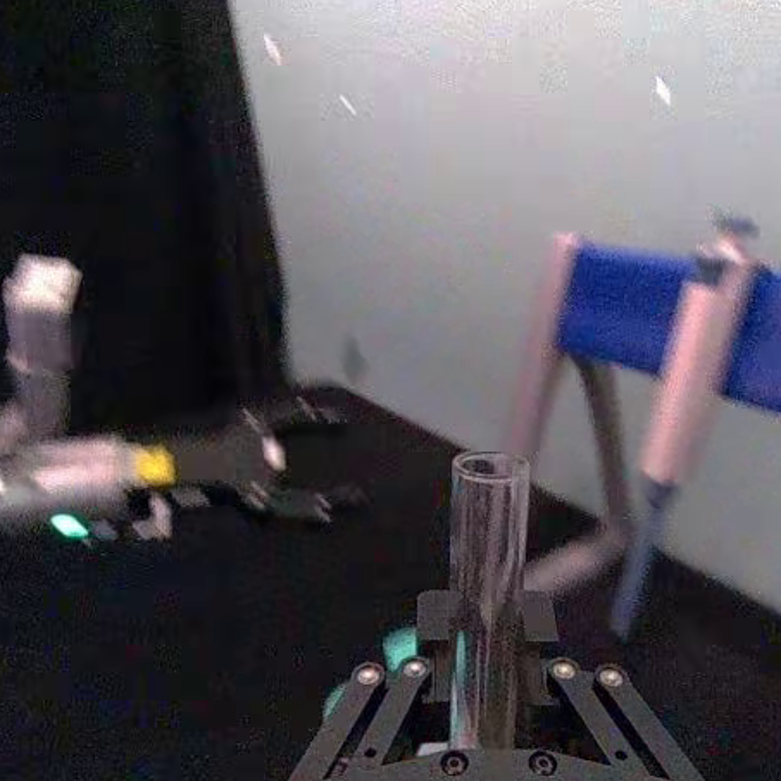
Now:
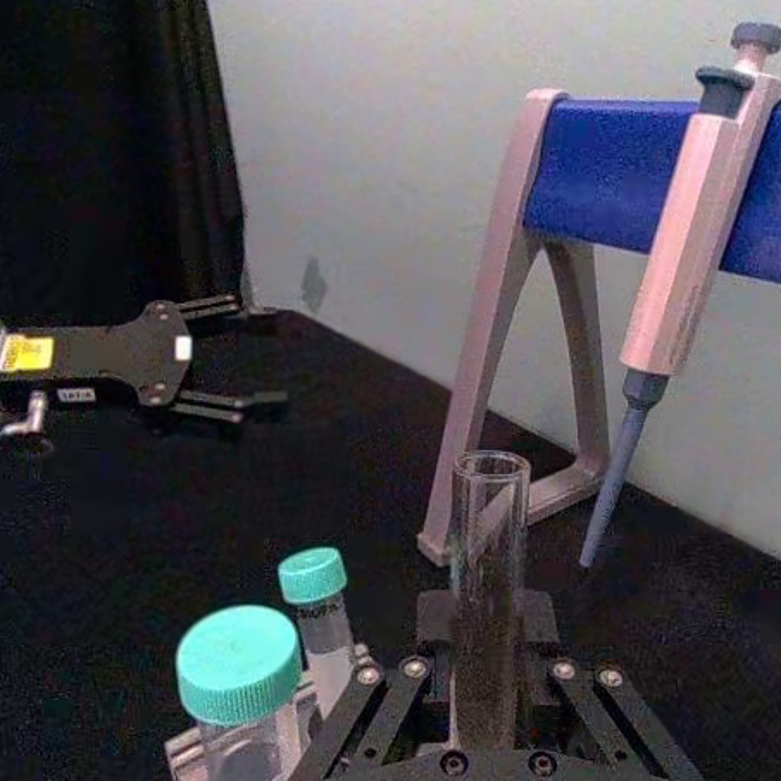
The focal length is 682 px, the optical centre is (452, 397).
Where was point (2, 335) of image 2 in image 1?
[131, 452]
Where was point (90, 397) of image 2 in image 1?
[204, 501]
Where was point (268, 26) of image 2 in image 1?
[312, 141]
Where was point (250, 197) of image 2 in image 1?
[294, 284]
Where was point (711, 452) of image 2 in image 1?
[724, 523]
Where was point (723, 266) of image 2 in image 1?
[721, 393]
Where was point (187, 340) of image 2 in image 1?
[278, 447]
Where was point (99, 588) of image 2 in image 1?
[205, 659]
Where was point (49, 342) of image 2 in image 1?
[169, 457]
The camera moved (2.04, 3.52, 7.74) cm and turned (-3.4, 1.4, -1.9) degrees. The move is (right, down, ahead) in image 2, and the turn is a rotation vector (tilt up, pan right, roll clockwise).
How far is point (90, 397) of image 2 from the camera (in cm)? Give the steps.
Match in image 1: (204, 501)
Lens distortion: small
Corrected for the turn = (204, 501) rotated by (3.4, -1.4, 1.9) degrees = (184, 452)
Parallax in x = 184 − 90 = 94 px
Pixels from centre = 184 − 452 = -268 px
Depth = (focal length × move right − pixels from centre × move ahead) / parallax = (682 × 2.04 − (-268) × 7.74) / 94 = (1391.28 − (-2074.32)) / 94 = 3465.6 / 94 = 36.9 cm
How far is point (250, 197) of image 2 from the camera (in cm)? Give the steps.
Match in image 1: (294, 284)
Lens distortion: small
Corrected for the turn = (294, 284) rotated by (3.4, -1.4, 1.9) degrees = (279, 236)
Parallax in y = 236 − 197 = 39 px
Pixels from centre = 236 − 397 = -161 px
Depth = (focal length × move down − pixels from centre × move ahead) / parallax = (682 × 3.52 − (-161) × 7.74) / 39 = (2400.64 − (-1246.14)) / 39 = 3646.78 / 39 = 93.5 cm
